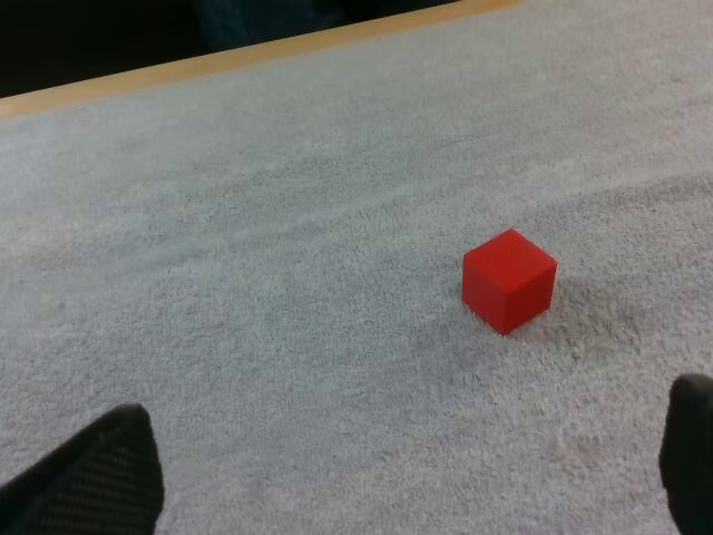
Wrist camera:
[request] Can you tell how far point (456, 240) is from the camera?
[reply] Looks like 46.8 cm.
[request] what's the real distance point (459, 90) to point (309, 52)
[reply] Around 16.7 cm, point to point.
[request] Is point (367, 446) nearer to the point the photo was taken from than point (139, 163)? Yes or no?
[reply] yes
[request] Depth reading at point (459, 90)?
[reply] Its depth is about 60.5 cm.
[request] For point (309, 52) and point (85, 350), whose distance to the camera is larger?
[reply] I think point (309, 52).
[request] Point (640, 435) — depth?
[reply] Estimated at 35.3 cm.
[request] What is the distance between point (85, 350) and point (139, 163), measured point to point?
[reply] Just about 19.9 cm.
